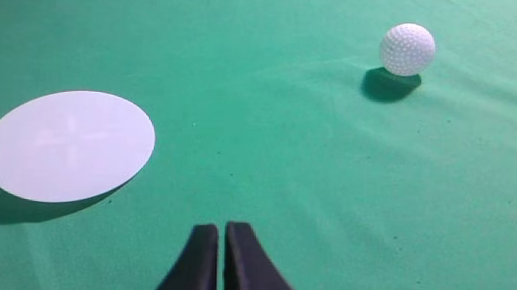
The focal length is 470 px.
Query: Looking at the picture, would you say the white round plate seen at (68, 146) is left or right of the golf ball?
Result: left
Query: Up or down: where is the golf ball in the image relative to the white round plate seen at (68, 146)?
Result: up
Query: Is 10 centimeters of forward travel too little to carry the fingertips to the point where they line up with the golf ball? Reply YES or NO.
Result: YES
